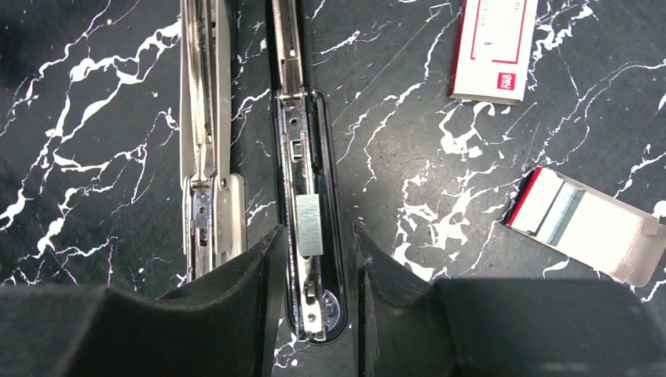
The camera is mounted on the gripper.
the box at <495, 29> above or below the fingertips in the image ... Above.
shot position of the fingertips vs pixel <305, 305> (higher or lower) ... Higher.
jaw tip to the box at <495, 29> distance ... 15.5 centimeters.
